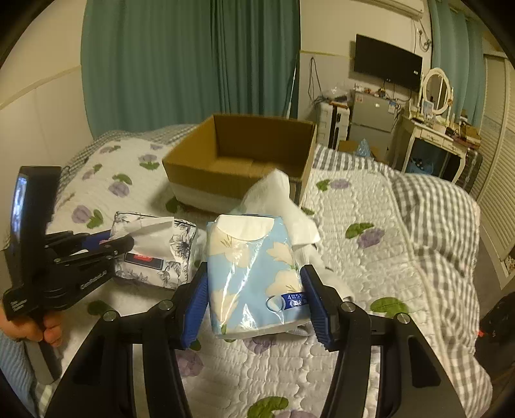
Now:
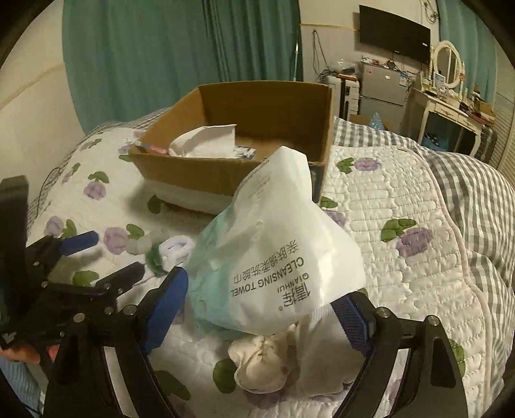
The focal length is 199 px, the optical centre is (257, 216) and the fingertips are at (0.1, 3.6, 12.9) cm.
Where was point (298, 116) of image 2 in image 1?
[288, 145]
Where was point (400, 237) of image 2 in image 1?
[360, 235]
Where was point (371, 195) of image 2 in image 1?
[340, 206]
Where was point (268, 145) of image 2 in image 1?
[264, 165]
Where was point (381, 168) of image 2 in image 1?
[351, 186]
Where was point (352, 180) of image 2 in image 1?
[327, 196]
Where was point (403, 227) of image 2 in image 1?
[363, 228]
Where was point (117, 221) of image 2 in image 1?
[140, 215]
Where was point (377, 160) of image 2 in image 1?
[349, 181]
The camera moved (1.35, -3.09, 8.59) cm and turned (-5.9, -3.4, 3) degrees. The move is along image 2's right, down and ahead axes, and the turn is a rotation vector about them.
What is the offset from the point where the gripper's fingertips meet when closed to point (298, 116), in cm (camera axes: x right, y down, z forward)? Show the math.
Same point in image 1: (288, 145)
Lens distortion: too large to triangulate
Depth by eye ≈ 28.0 cm
Right of the camera ≈ 6.4 cm
Down from the camera ≈ -15.6 cm
Offset = (right, down, depth) − fingertips = (6.4, -15.6, 28.0) − (0.1, 3.6, 12.9) = (6.3, -19.2, 15.1) cm
Between the fingers? no
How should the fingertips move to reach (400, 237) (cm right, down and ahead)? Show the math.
Same point in image 1: (360, 235)
Lens distortion: too large to triangulate
Depth by eye ≈ 18.0 cm
Right of the camera ≈ 16.0 cm
Down from the camera ≈ 2.4 cm
Offset = (right, down, depth) − fingertips = (16.0, 2.4, 18.0) − (0.1, 3.6, 12.9) = (15.9, -1.2, 5.1) cm
Between the fingers? no
